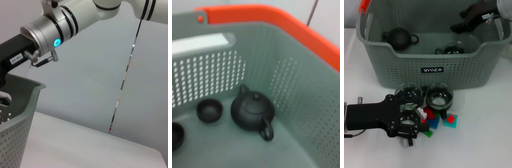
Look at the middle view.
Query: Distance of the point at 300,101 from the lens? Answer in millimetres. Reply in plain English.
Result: From where the picture was taken, the point at 300,101 is about 353 mm away.
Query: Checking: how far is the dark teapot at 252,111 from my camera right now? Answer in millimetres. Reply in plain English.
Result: The camera sees the dark teapot at 252,111 at a depth of 368 mm.
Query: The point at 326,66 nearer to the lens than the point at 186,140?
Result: Yes.
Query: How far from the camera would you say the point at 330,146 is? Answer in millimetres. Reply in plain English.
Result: As far as I can tell, the point at 330,146 is 326 mm from the camera.
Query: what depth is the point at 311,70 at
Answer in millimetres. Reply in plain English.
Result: The z-distance from the camera to the point at 311,70 is 316 mm.
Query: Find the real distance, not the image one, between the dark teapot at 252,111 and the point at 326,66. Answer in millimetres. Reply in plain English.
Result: Taking depth into account, the dark teapot at 252,111 and the point at 326,66 are 145 mm apart.
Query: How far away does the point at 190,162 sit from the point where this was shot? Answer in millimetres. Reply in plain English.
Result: The scene depth at the point at 190,162 is 334 mm.
